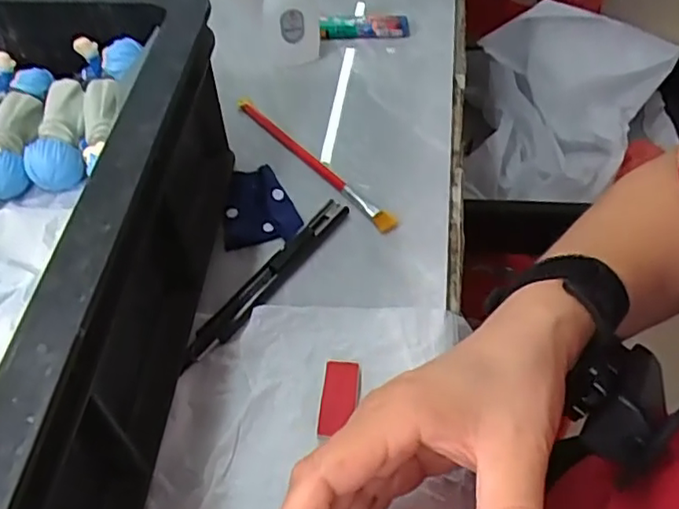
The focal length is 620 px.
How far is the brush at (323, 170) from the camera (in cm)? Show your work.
Opposite edges: (243, 99), (393, 229)
Physical size across the line of sight ≈ 13.2 cm
Apparent size = √((393 − 243)² + (229 − 99)²) = 198 px
Distance from the camera = focal length × physical size ÷ apparent size = 620 × 13.2 ÷ 198 = 41.3 cm
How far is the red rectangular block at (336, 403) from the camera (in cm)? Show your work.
Opposite edges: (341, 360), (329, 437)
Physical size across the line of sight ≈ 3.8 cm
Apparent size = √((341 − 329)² + (437 − 360)²) = 78 px
Distance from the camera = focal length × physical size ÷ apparent size = 620 × 3.8 ÷ 78 = 30.2 cm
